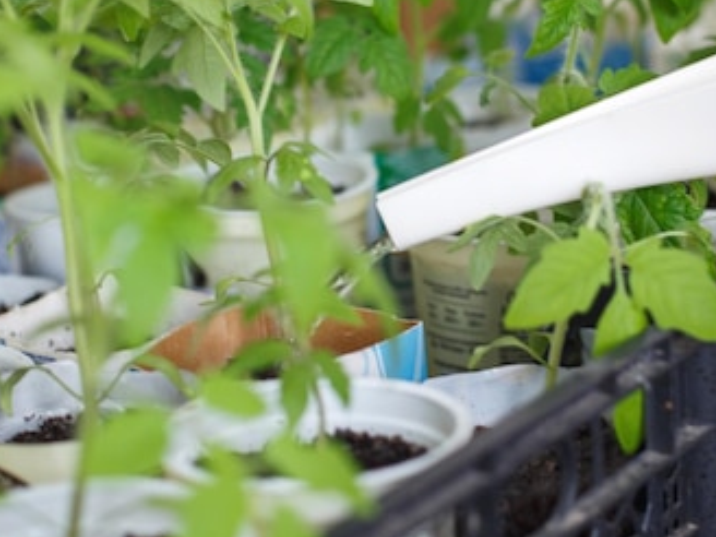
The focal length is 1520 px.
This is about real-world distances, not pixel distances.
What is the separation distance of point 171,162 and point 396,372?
6.9 inches

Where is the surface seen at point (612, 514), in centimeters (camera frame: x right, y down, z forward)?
(12, 11, 70)

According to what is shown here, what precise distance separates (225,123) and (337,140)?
0.52ft

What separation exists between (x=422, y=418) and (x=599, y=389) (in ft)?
0.31

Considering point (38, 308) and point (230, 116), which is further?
point (230, 116)

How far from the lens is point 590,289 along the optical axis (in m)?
0.67

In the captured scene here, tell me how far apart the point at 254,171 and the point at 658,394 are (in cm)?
22

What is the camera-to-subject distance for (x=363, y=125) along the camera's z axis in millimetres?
1365

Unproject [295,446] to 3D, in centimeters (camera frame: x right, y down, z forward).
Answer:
(-2, 6, 53)

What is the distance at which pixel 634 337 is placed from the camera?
0.67 metres

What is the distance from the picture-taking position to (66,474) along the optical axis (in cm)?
71

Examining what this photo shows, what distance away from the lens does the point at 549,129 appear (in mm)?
747

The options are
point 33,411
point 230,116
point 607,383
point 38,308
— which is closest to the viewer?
point 607,383

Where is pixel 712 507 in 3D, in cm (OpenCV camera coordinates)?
(17, 12, 75)

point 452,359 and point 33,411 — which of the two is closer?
point 33,411

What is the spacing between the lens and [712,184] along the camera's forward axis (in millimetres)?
1082

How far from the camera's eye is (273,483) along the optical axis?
2.06 feet

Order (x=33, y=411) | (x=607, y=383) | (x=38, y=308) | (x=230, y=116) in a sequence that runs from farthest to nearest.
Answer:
(x=230, y=116) → (x=38, y=308) → (x=33, y=411) → (x=607, y=383)

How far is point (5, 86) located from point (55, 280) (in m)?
0.66

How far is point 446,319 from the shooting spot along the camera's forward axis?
0.98 metres

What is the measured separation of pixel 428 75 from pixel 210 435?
3.12 ft

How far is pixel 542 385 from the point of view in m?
0.83

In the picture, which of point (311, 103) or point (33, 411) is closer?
point (33, 411)
